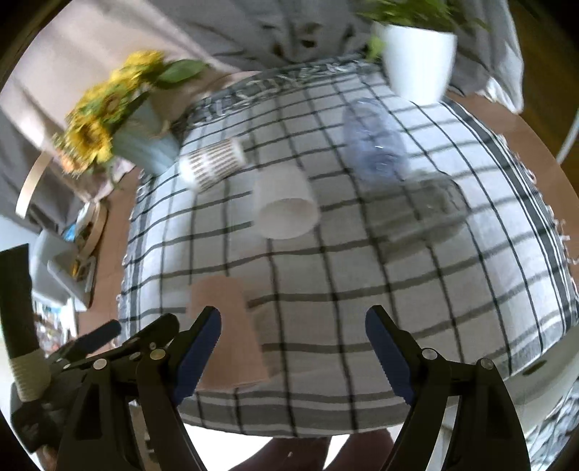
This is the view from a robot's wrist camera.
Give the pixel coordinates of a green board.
Not in this picture.
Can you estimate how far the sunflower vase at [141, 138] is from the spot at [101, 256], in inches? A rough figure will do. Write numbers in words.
Twelve inches.
